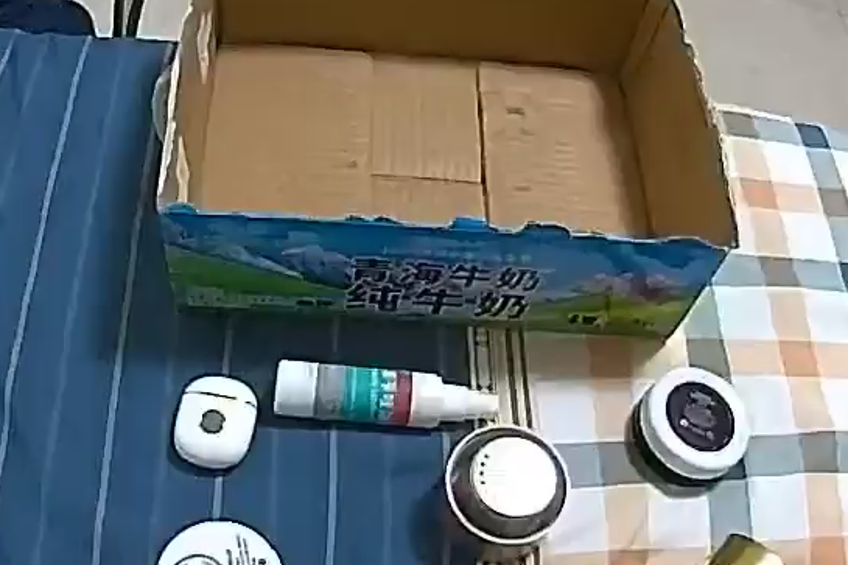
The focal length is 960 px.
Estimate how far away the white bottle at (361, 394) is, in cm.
56.1
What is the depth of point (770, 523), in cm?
54.3
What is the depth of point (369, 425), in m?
0.560
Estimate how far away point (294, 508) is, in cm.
53.6
